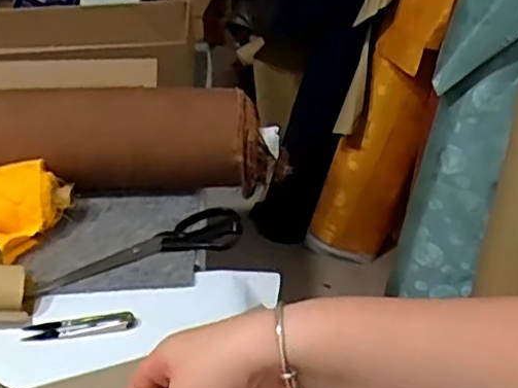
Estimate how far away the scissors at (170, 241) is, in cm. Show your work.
Edges: (26, 283), (242, 230)
Real span parallel to the image plane ≈ 24.1 cm
Apparent span = √((242 - 26)² + (283 - 230)²) = 222 px
Focal length ≈ 650 px
Depth = focal length × real span / apparent span = 650 × 24.1 / 222 = 70.6 cm
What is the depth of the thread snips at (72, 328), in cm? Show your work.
Edges: (23, 338), (137, 321)
Real span parallel to the image plane ≈ 10.9 cm
Apparent span = √((137 - 23)² + (338 - 321)²) = 115 px
Depth = focal length × real span / apparent span = 650 × 10.9 / 115 = 61.6 cm
